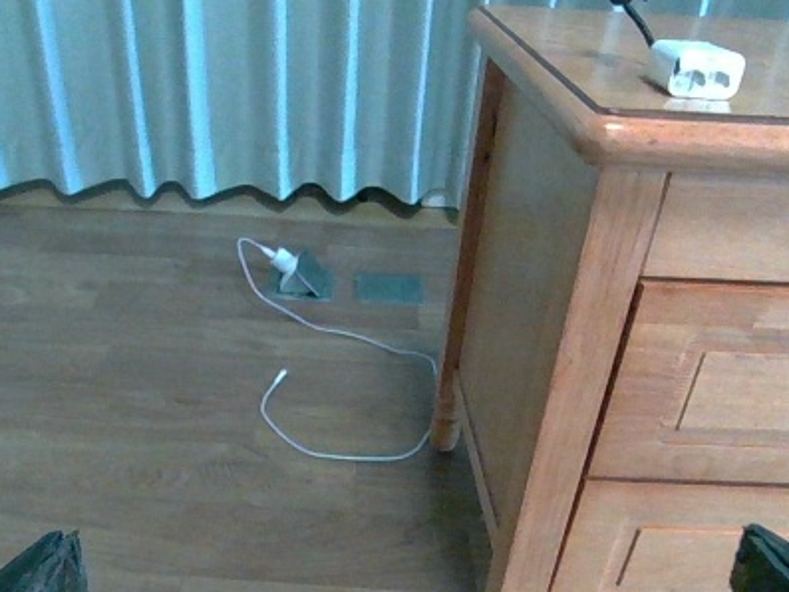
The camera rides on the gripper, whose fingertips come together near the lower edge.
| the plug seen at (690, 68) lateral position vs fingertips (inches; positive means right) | 7.6 |
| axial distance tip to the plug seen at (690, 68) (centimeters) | 38.2 |
